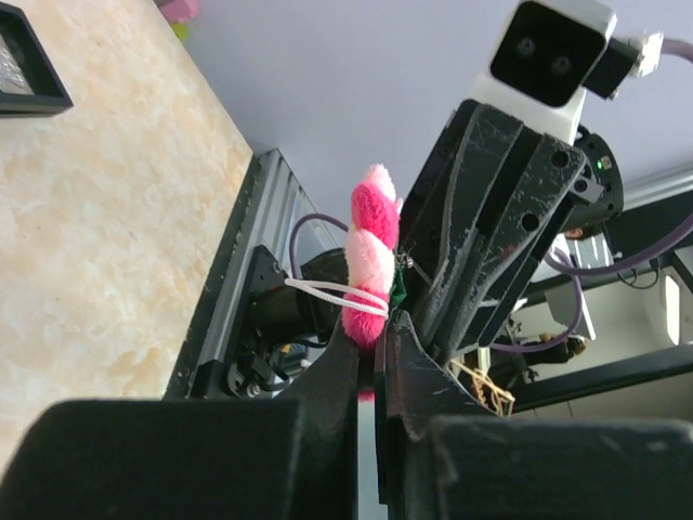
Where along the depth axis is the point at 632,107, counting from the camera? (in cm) About 65.2 cm.
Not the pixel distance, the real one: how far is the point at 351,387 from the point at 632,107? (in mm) About 741 mm.
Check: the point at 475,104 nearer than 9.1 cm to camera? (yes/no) No.
